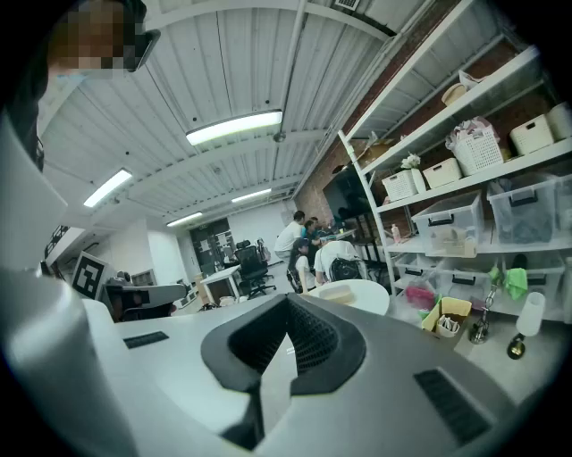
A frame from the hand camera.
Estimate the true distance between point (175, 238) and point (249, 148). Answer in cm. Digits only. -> 437
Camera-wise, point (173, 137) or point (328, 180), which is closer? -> point (173, 137)
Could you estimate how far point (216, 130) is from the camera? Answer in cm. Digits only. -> 131
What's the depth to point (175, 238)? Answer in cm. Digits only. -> 415
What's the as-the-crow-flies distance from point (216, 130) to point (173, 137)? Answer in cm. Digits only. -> 84
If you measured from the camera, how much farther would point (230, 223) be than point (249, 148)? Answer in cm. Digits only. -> 250
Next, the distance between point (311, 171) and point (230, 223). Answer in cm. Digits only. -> 326
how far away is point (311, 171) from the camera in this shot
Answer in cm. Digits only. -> 353
